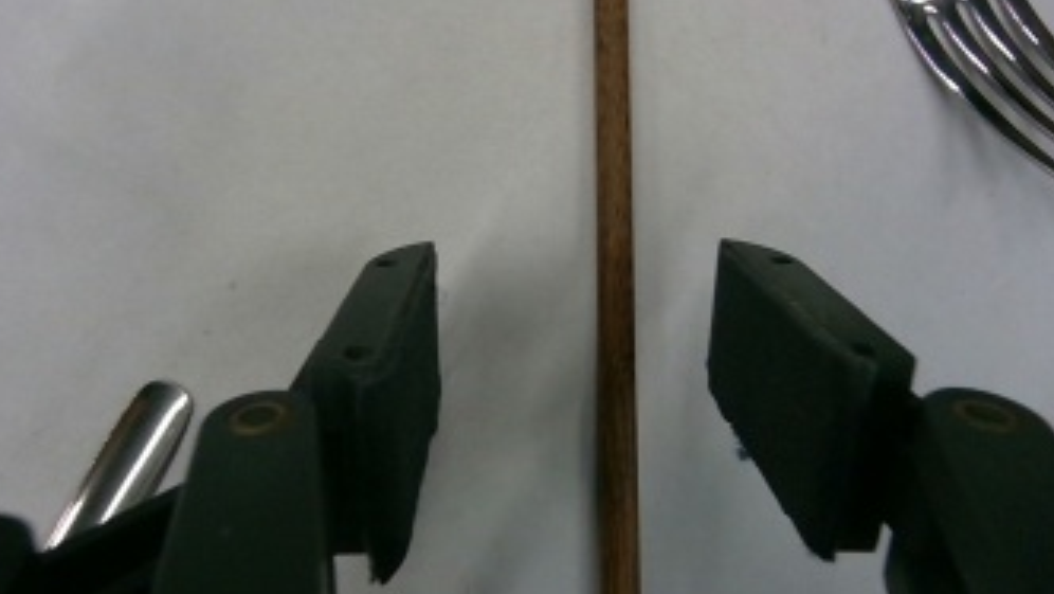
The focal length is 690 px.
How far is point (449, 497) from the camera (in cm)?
12.4
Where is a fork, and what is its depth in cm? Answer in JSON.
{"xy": [985, 46], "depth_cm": 12.9}
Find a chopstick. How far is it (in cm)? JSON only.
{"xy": [617, 382], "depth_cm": 12.4}
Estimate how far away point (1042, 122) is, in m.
0.129
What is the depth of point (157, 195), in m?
0.122
